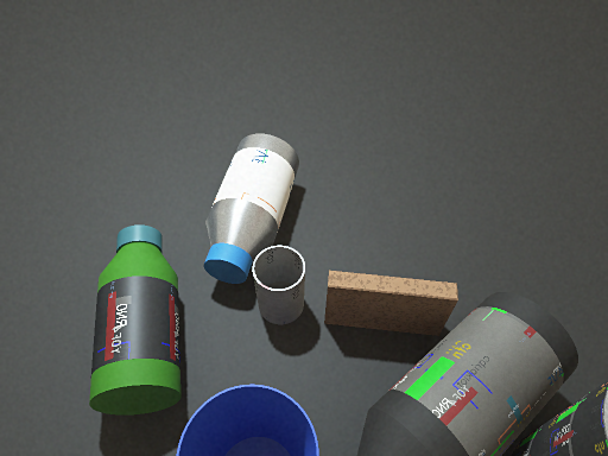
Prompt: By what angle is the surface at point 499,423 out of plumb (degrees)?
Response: 51

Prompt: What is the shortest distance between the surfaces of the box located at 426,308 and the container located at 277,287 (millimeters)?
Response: 15

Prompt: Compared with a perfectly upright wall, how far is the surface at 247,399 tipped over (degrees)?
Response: 9

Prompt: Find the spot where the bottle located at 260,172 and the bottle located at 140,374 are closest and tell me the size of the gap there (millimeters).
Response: 18

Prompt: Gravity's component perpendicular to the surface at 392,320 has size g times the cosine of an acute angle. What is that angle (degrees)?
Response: 90

